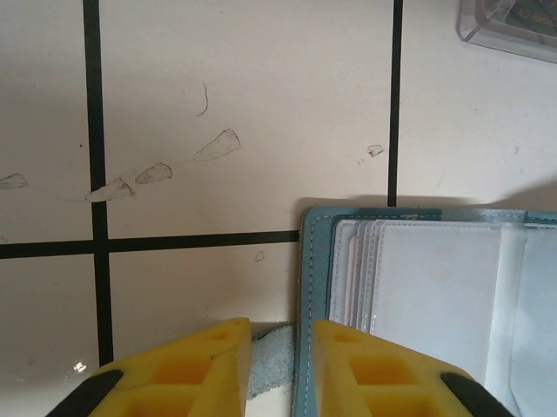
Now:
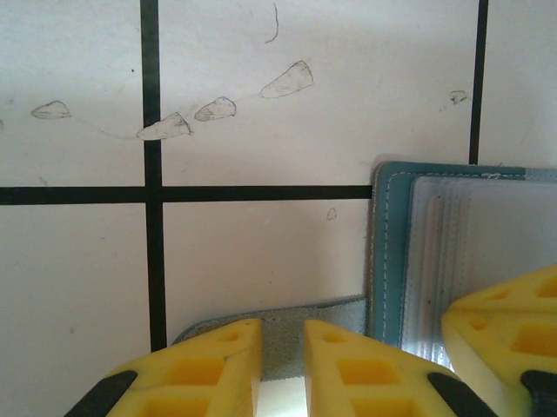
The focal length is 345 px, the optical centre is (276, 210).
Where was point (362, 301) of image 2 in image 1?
[289, 327]
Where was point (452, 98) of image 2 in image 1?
[370, 152]
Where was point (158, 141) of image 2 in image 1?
[104, 202]
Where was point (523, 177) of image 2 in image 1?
[439, 217]
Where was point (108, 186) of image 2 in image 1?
[61, 241]
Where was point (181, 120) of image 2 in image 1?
[123, 184]
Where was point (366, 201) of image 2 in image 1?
[290, 244]
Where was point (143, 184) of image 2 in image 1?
[91, 238]
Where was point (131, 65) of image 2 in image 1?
[80, 141]
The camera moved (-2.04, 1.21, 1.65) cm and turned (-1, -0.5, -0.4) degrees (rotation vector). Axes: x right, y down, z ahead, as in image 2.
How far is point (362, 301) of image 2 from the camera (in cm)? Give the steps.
In image 1: (289, 327)
Lens distortion: small
Corrected for the turn = (289, 327) rotated by (1, 0.5, 0.4) degrees = (291, 320)
Shift in x = 291 − 362 = -71 px
Pixels from centre = 291 − 276 = 15 px
Depth = (focal length × move right − pixels from centre × move ahead) / shift = (345 × (-2.04) − 15 × 1.65) / (-71) = (-703.8 − 24.75) / (-71) = -728.55 / (-71) = 10.3 cm
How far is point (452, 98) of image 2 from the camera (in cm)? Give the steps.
In image 1: (370, 152)
Lens distortion: small
Corrected for the turn = (370, 152) rotated by (1, 0.5, 0.4) degrees = (374, 146)
Shift in x = 374 − 452 = -78 px
Pixels from centre = 374 − 276 = 98 px
Depth = (focal length × move right − pixels from centre × move ahead) / shift = (345 × (-2.04) − 98 × 1.65) / (-78) = (-703.8 − 161.7) / (-78) = -865.5 / (-78) = 11.1 cm
